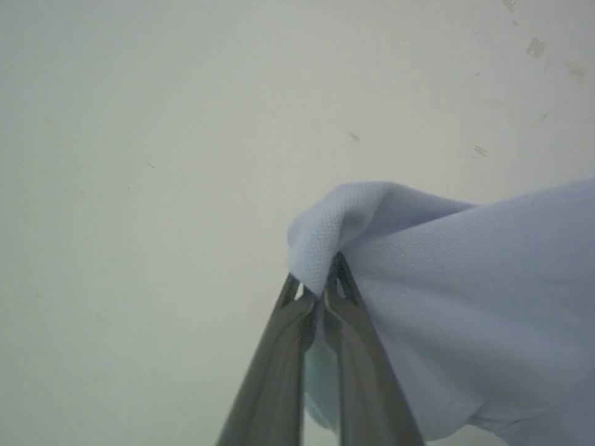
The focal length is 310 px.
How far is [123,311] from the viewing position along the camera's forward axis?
0.420 metres

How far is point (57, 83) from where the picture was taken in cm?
37.3

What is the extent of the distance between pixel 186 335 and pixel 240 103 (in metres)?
0.310

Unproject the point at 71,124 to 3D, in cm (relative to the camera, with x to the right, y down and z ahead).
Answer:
(-26.9, -11.8, 38.1)

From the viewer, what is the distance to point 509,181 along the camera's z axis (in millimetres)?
338

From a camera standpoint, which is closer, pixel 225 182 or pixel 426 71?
pixel 426 71

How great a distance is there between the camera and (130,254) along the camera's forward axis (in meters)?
0.407

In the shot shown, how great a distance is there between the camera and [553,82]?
299mm

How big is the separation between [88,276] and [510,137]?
0.542 metres

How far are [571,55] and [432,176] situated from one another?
0.646ft

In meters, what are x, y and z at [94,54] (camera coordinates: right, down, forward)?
(-0.239, -0.199, 0.368)

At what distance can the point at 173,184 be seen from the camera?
0.392 m

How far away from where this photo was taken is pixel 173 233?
403 mm

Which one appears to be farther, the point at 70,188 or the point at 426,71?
the point at 70,188

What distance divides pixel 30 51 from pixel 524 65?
565 millimetres

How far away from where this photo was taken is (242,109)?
37.4 centimetres

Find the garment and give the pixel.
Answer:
(491, 298)
